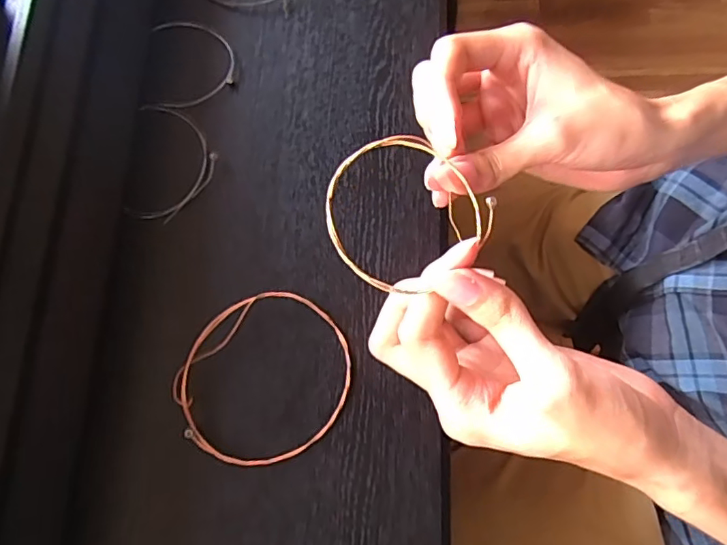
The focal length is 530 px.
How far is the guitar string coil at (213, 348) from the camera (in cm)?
29.9
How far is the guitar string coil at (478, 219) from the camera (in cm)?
21.4
